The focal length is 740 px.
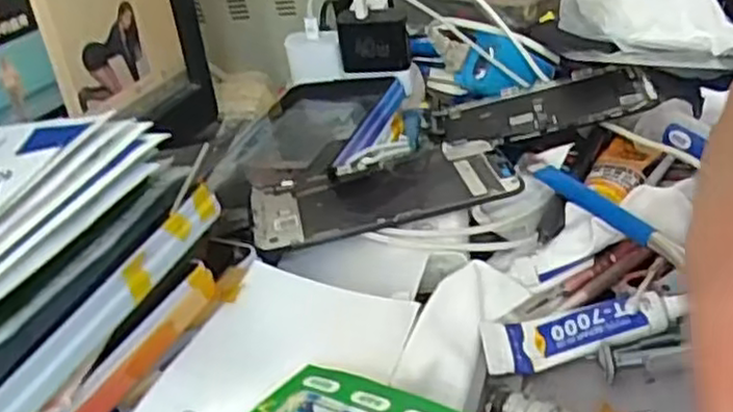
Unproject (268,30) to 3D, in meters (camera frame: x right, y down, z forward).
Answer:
(-0.084, -0.156, 0.668)

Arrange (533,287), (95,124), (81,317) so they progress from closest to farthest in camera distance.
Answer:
(81,317)
(95,124)
(533,287)

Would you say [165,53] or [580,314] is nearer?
[580,314]

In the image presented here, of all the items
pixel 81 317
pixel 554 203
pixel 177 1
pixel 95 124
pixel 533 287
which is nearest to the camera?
pixel 81 317

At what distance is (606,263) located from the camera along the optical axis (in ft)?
1.204

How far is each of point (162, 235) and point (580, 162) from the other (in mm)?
244

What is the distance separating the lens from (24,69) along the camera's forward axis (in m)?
0.386

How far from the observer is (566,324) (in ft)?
1.096

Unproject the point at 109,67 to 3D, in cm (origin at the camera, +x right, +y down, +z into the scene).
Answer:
(-14.2, -7.9, 43.8)

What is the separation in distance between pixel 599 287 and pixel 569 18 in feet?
0.911

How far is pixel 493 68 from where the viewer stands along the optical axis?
1.687 ft

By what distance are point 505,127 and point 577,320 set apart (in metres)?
0.158

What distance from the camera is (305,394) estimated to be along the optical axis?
0.302 meters

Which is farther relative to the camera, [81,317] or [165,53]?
[165,53]

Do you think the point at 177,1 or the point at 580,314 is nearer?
the point at 580,314

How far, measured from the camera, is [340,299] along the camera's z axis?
354mm

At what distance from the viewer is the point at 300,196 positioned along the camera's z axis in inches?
16.80

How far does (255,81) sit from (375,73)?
9.7 centimetres

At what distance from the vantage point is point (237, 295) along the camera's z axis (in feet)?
1.145

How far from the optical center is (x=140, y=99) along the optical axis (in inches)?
18.14

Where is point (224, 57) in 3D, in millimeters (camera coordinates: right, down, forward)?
(-126, -135, 690)

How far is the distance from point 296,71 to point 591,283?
31.0 cm

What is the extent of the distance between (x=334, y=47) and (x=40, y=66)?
0.225 m
